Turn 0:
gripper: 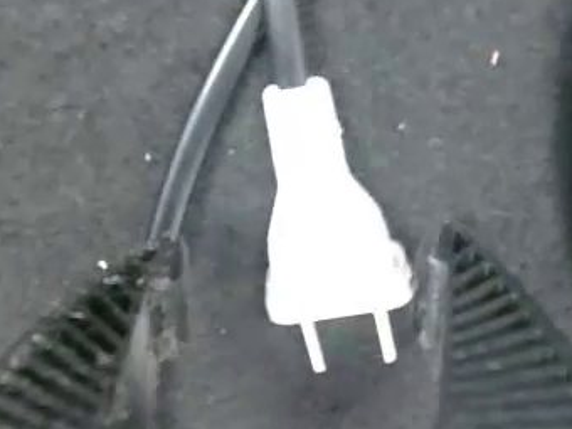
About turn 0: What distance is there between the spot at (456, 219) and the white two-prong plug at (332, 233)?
2.3 cm.
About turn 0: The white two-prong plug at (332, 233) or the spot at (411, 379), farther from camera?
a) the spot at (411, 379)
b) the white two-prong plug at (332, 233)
a
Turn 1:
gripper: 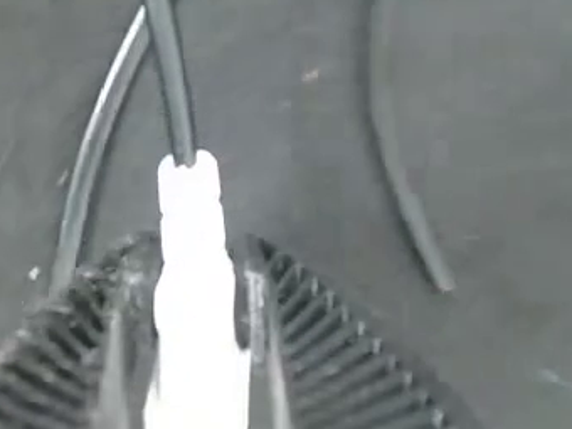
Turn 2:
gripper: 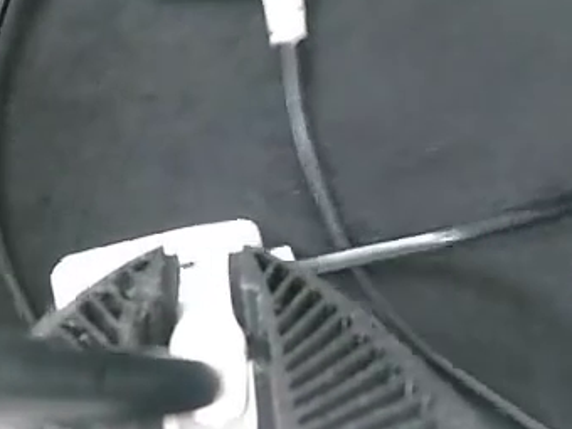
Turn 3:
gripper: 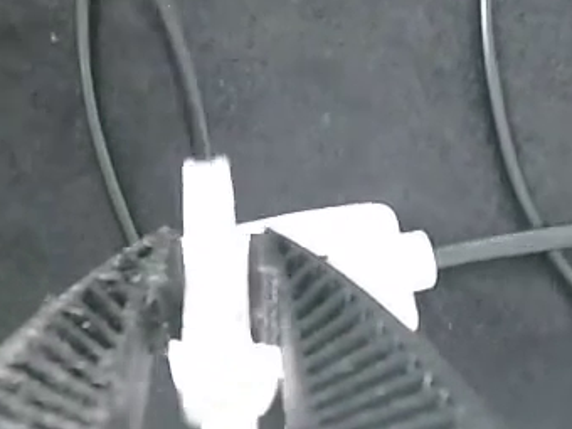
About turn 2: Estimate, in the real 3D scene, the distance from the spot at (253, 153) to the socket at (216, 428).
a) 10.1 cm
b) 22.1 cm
a
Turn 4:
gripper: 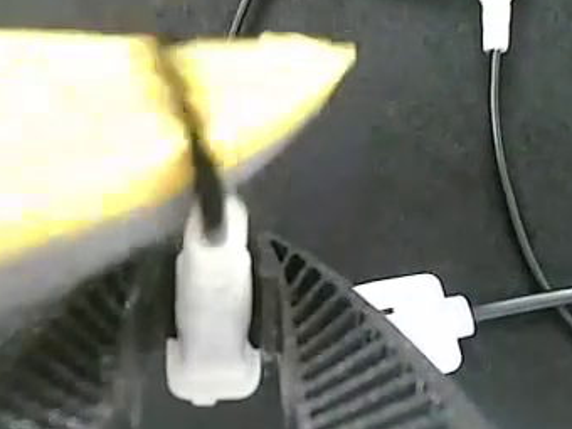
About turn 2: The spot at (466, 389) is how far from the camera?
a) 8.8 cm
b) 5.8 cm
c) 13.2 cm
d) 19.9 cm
d
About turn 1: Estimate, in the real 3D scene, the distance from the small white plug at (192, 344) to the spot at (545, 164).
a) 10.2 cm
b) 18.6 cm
a
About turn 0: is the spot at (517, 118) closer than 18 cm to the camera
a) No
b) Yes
b
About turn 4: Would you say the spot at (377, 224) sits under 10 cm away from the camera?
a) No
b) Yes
a
